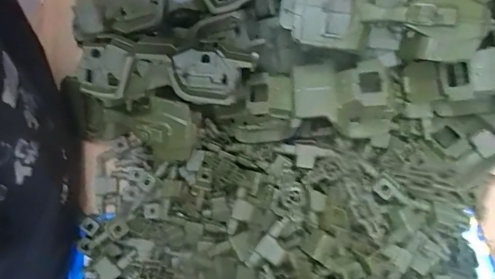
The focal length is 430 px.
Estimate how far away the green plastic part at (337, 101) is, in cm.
47.2
